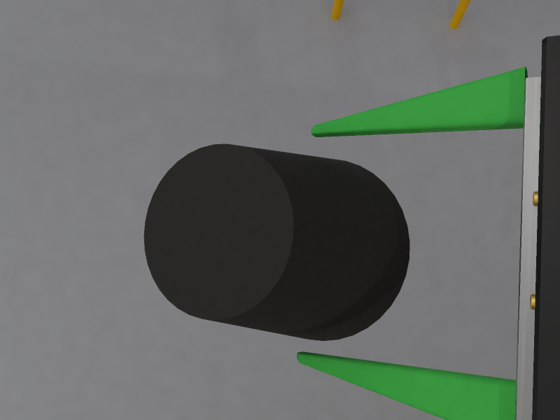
How much further from the camera does the spot at pixel (423, 81) appear to be than the cup at (276, 241)? A rough figure will do. Use a full sentence.
=> The depth of the spot at pixel (423, 81) exceeds that of the cup at (276, 241) by 1617 millimeters.
I need to know which of the spot at pixel (394, 316) and the spot at pixel (414, 378) is farther from the camera. Use a full sentence.
=> Of the two, the spot at pixel (394, 316) and the spot at pixel (414, 378), the farther is the spot at pixel (394, 316).
From the camera, how far is the spot at pixel (499, 133)? A rough figure will do. Use a full sentence.
=> Looking through the camera, the spot at pixel (499, 133) is about 1756 millimeters away.
Please tell me whether the spot at pixel (177, 154) or the spot at pixel (451, 106) is farther from the camera. Use a full sentence.
=> Between the spot at pixel (177, 154) and the spot at pixel (451, 106), the greater distance from the camera belongs to the spot at pixel (177, 154).
Please report the distance between the lens and the spot at pixel (523, 246). A rough figure will do. Use a full sentence.
=> The spot at pixel (523, 246) is at a depth of 211 millimeters.
Length of the straight line joining the spot at pixel (177, 154) and the cup at (276, 241)? A rough figure will do. Use a full sentence.
=> The segment joining the spot at pixel (177, 154) and the cup at (276, 241) has a length of 1435 millimeters.
I'm wondering how far the spot at pixel (523, 246) is from the spot at pixel (394, 316). A rough figure will do. Use a full sentence.
=> The straight-line distance between the spot at pixel (394, 316) and the spot at pixel (523, 246) is 1274 millimeters.
